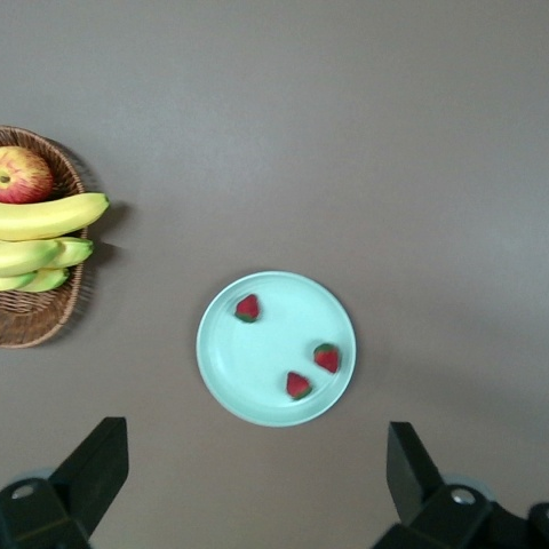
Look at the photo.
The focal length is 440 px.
Prompt: Measure the straight-line distance from the small red strawberry near 248,308 to the mint-green plate near 245,359.
1: 4.0 cm
2: 12.8 cm
3: 7.1 cm
4: 23.1 cm
Response: 3

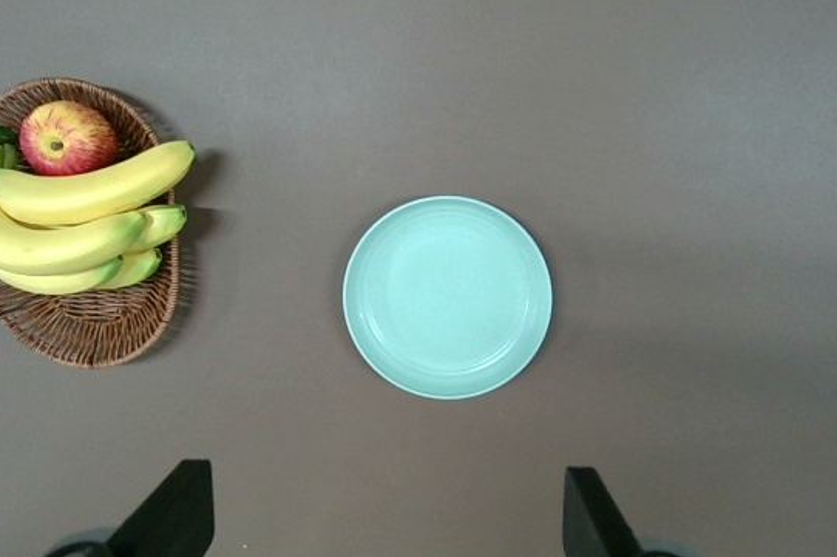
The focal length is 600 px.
Prompt: Measure the straight-line distance from the mint-green plate near 447,286 to the brown wicker basket near 98,327.
1: 36.2 cm
2: 67.8 cm
Response: 1

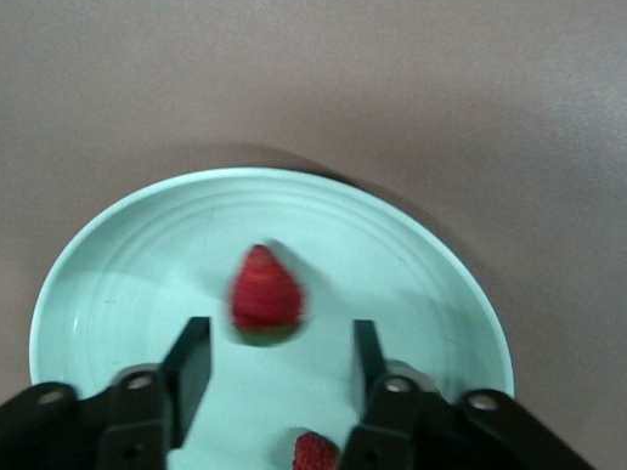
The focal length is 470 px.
Prompt: Measure the straight-line distance from the red strawberry near 266,299 to the mint-green plate near 153,264.
1: 18.9 cm
2: 10.1 cm
3: 5.5 cm
Response: 3

